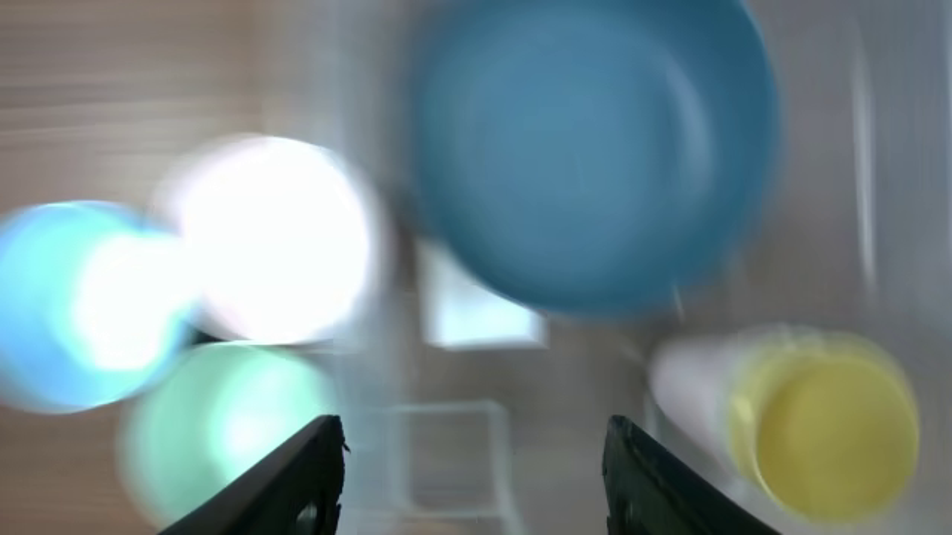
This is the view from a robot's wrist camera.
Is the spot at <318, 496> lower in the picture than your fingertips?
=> Yes.
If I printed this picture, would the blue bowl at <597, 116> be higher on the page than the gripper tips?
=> Yes.
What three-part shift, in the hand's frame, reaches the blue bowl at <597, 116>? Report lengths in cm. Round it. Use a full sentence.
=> In gripper coordinates, the offset from the fingertips to the blue bowl at <597, 116> is 8 centimetres to the right, 2 centimetres up and 25 centimetres forward.
